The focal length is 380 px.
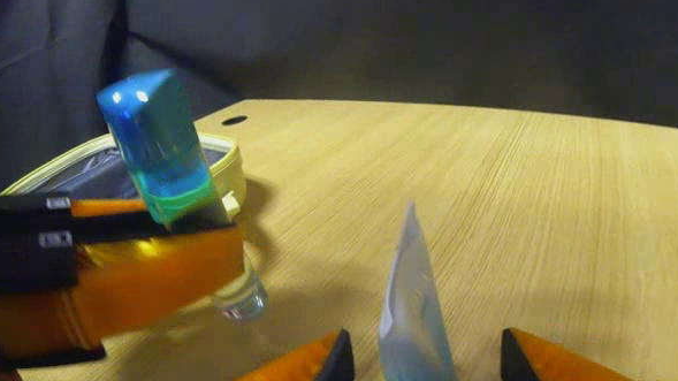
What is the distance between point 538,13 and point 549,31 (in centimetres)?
3.3

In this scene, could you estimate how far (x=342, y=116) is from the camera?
614mm

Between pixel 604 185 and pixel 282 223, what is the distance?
0.320 m

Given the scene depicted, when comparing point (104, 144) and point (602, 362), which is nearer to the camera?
point (602, 362)

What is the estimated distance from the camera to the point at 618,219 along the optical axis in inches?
10.25

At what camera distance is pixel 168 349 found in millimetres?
239

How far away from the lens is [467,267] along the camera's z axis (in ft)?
0.848

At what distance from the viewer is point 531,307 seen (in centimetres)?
21.1

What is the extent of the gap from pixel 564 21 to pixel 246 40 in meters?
0.592

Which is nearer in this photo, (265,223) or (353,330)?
(353,330)

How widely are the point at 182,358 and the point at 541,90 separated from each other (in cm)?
56.7

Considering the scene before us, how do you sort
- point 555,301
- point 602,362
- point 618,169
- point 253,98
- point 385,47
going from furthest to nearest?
point 253,98 → point 385,47 → point 618,169 → point 555,301 → point 602,362

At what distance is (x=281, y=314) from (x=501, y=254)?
0.170 m

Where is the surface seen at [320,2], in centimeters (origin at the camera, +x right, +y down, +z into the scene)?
(-4.6, -35.8, 57.3)

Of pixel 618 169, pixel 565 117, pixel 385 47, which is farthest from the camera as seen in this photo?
pixel 385 47

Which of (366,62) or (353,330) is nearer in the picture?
(353,330)

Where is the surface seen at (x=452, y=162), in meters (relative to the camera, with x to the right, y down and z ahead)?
(0.125, -0.036, 0.406)

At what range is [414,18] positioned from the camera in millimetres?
513

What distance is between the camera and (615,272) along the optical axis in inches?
8.43

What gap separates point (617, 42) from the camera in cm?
36.9

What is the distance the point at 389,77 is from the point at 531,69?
235 millimetres

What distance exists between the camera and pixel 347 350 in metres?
0.142

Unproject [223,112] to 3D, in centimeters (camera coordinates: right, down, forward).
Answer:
(-25.9, -19.5, 79.9)
